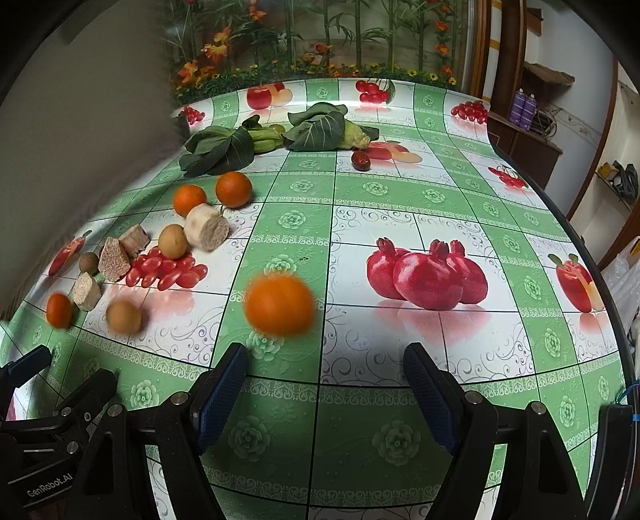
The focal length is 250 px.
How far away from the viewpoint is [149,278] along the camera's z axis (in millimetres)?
154

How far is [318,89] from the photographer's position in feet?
1.130

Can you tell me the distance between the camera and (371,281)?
0.150 meters

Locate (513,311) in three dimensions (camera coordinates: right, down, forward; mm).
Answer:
(133, 19, 133)

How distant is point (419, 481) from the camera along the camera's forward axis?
8.0cm

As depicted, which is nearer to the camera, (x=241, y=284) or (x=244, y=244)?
(x=241, y=284)

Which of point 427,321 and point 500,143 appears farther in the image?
point 500,143

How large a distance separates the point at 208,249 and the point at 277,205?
6.9 centimetres

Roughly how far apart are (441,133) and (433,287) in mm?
357

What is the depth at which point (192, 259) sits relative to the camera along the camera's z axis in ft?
0.539

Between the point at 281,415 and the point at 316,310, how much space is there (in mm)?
61

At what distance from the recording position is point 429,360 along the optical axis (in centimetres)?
9.5

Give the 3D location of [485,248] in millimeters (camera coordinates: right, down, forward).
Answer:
(135, -30, 169)

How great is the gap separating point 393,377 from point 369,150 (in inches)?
10.72

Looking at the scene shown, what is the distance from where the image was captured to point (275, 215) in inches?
7.50

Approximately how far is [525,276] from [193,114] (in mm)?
612

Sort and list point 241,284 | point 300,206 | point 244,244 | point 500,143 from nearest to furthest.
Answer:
point 241,284
point 244,244
point 300,206
point 500,143

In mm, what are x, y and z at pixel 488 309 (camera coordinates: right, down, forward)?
(109, 16, 135)

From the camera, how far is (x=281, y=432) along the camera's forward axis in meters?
0.098

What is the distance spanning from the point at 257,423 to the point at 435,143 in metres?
0.417

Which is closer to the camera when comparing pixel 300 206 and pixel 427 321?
pixel 427 321

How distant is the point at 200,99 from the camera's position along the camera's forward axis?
33.09 inches

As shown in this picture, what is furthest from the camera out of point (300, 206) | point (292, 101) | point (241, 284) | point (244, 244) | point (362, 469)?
point (292, 101)
